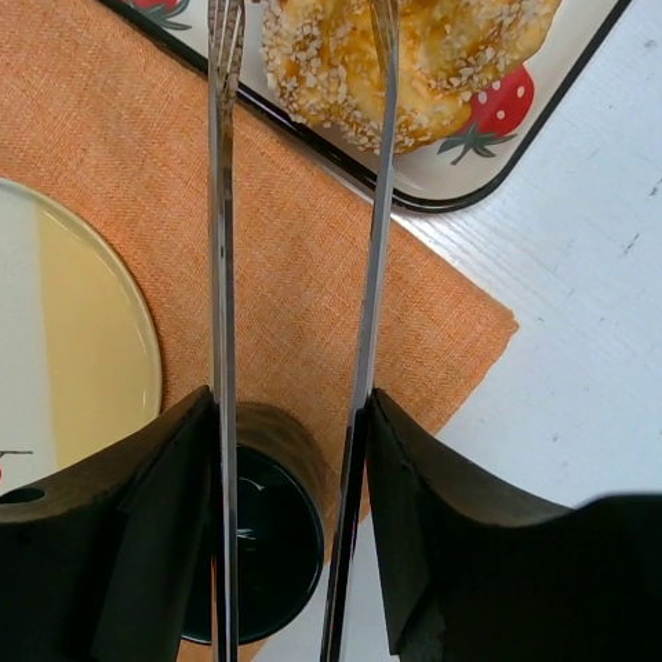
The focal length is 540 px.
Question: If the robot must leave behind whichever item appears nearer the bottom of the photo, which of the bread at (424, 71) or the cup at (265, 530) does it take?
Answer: the bread

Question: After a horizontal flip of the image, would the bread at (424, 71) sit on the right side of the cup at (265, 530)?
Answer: no

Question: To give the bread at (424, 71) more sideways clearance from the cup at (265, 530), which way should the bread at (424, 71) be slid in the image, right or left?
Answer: right

